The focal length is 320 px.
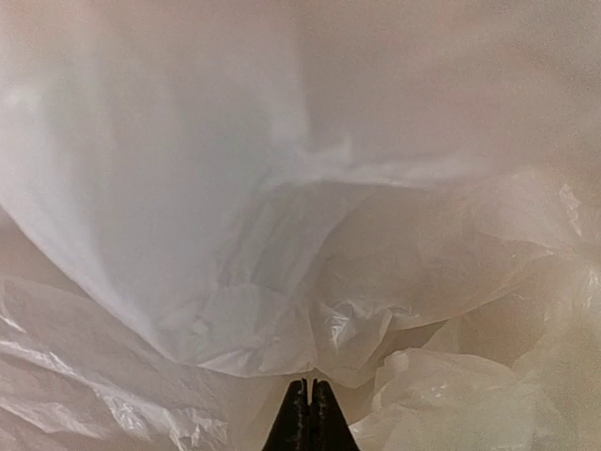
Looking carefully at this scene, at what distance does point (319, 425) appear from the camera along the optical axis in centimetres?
6.6

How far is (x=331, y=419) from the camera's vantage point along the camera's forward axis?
6.8 cm
